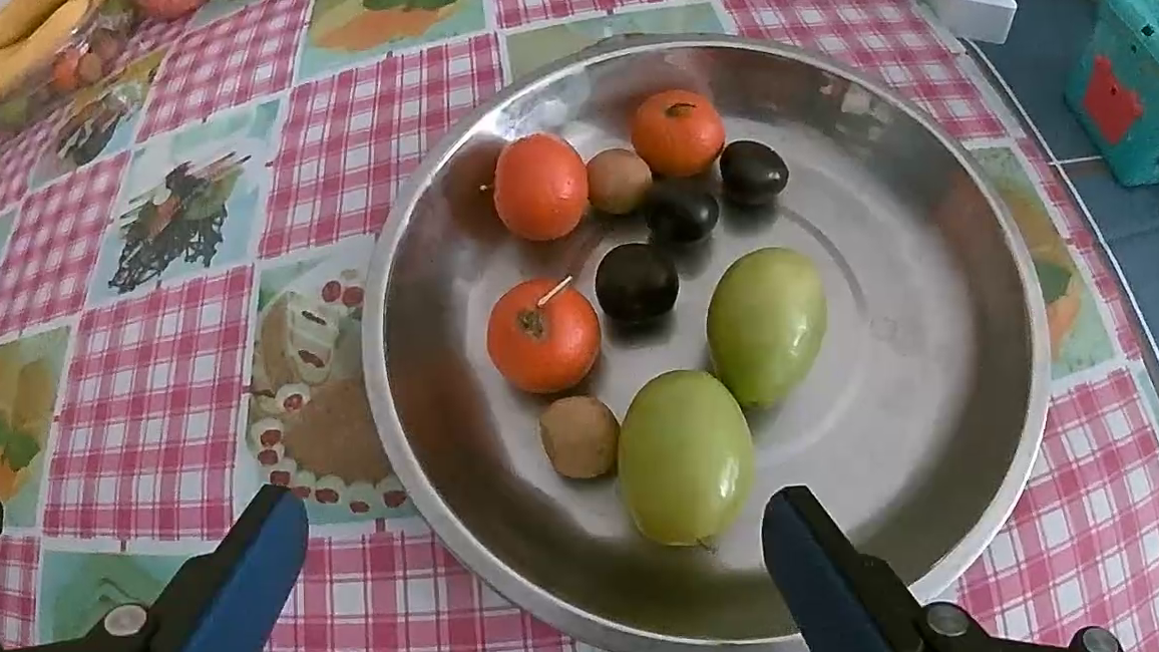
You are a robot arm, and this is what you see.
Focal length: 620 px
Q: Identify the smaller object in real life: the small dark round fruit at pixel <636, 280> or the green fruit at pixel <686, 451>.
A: the small dark round fruit
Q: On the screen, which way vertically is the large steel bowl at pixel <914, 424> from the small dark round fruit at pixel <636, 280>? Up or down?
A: down
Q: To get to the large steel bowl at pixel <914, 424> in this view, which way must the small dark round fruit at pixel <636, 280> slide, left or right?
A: right
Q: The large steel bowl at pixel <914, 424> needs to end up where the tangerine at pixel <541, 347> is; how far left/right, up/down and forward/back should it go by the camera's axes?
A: left by 12.5 cm, then up by 2.7 cm, then forward by 1.0 cm
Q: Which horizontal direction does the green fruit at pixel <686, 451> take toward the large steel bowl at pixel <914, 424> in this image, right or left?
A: right
